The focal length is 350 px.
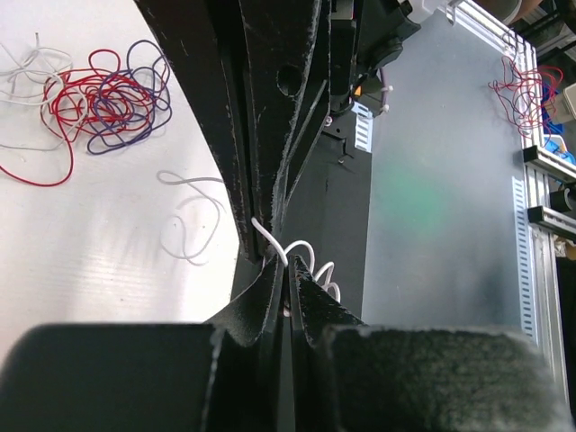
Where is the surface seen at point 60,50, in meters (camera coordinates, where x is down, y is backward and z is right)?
(-0.162, -0.332, -0.218)

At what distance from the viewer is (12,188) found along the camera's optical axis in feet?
0.959

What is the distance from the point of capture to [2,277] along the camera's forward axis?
0.278 meters

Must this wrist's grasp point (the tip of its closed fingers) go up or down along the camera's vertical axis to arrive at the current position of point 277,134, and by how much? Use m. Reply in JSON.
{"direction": "up", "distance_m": 0.045}

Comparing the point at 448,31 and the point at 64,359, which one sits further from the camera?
the point at 448,31

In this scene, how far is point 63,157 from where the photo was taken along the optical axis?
0.315 meters

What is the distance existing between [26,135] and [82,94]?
0.204ft

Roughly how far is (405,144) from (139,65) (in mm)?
376

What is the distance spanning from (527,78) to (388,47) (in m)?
0.581

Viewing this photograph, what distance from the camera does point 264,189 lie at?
0.130m

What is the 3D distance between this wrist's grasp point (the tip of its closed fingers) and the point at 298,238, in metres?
0.263

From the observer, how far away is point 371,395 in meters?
0.030

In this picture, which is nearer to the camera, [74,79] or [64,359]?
[64,359]

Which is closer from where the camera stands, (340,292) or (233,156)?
(233,156)

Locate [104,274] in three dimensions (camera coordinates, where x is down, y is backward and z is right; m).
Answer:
(0.048, -0.313, -0.165)

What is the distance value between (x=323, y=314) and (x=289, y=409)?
1.094 feet

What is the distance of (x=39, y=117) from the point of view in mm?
312

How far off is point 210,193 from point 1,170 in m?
0.178

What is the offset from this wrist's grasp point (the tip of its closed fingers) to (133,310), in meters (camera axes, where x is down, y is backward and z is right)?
(0.063, -0.169, -0.140)

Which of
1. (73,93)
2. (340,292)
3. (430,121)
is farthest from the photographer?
(430,121)

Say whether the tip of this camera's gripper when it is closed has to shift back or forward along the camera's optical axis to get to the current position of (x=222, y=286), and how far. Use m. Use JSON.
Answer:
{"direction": "forward", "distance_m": 0.213}

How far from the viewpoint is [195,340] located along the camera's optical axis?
0.033 metres

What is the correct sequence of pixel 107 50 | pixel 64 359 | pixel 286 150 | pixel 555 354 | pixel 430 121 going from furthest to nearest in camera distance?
pixel 555 354, pixel 430 121, pixel 107 50, pixel 286 150, pixel 64 359

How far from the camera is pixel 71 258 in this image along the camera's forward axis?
303 mm

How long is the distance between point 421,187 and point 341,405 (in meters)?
0.538

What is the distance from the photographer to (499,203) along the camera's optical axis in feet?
2.050

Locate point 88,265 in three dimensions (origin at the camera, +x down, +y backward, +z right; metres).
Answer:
(0.038, -0.308, -0.177)
